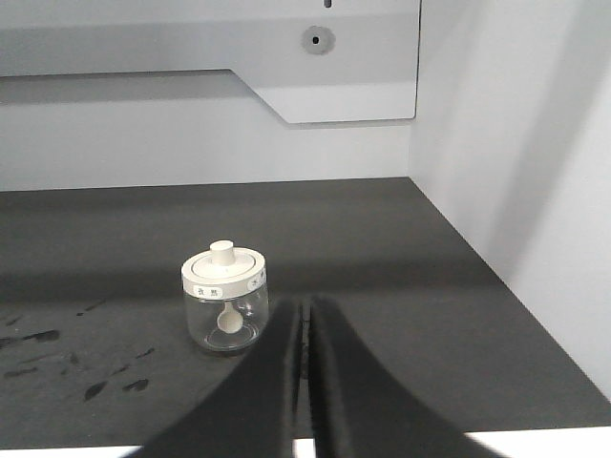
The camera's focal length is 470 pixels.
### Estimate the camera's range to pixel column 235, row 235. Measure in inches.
29 in

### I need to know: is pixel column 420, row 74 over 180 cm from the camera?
No

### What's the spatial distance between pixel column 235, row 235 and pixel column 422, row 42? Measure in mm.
512 mm

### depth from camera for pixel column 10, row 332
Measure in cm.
50 cm

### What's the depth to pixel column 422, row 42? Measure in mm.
896 mm

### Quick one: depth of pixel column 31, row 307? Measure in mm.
548 mm

